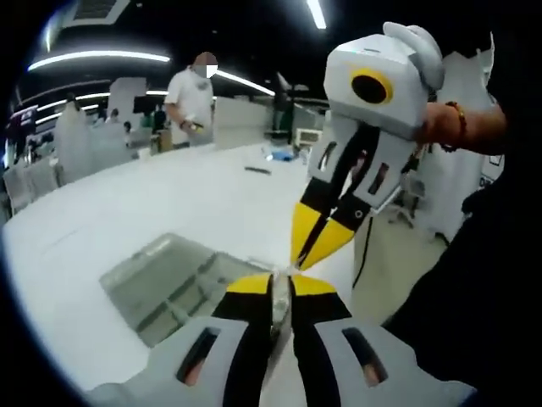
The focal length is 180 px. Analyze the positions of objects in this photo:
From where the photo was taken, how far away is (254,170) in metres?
0.761

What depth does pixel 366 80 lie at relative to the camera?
0.078 m

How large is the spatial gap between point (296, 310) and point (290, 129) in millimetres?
2051

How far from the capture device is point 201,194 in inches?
19.59

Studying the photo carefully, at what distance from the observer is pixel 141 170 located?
0.663m

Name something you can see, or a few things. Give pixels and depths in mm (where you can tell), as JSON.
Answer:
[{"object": "white table", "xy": [127, 211], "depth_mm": 349}, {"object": "white shirt", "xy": [193, 93], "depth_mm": 1224}, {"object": "thin clear divider", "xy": [281, 295]}, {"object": "clear guide fixture box", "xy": [174, 285]}]

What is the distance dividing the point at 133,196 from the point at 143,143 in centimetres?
250.3

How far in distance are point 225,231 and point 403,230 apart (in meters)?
2.390

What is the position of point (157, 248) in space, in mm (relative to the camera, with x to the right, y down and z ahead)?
(-198, 83, 239)

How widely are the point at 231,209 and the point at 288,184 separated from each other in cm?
27.3

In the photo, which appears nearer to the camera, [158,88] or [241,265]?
[241,265]

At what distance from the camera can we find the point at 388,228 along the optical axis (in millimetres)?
1970

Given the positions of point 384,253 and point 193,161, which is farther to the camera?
point 384,253

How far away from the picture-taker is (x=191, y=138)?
1339 millimetres

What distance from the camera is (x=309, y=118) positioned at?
16.328 ft

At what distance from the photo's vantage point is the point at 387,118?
0.318 feet

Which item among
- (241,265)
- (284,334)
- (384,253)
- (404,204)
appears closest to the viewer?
(284,334)

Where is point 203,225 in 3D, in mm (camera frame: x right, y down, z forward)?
(-159, 60, 357)
